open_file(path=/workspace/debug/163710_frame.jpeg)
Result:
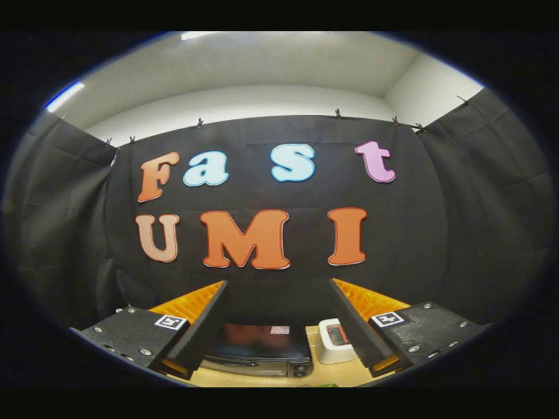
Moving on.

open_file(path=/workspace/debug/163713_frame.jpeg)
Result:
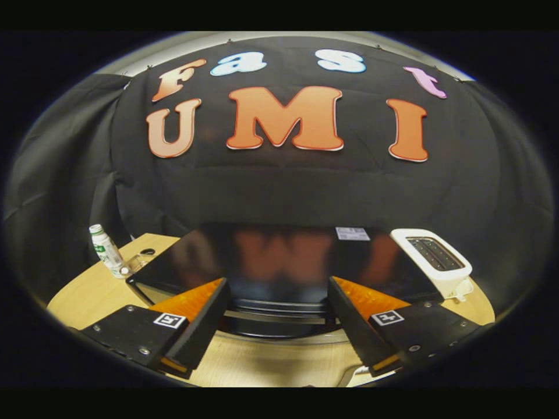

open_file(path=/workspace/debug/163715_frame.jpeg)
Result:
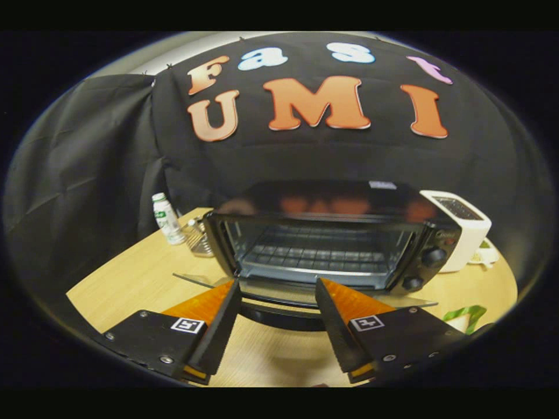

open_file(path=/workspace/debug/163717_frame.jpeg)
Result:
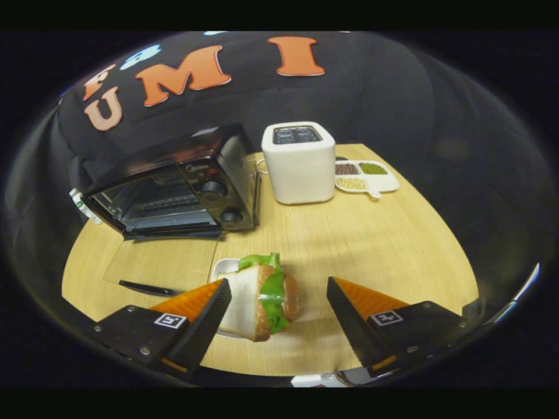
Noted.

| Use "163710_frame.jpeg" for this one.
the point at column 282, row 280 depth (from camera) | 77.8 centimetres. |
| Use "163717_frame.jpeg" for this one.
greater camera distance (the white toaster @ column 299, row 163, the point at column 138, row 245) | The point at column 138, row 245. |
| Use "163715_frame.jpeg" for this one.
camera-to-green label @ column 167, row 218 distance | 48.8 centimetres. |
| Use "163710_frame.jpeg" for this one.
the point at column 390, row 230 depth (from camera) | 81.9 centimetres. |
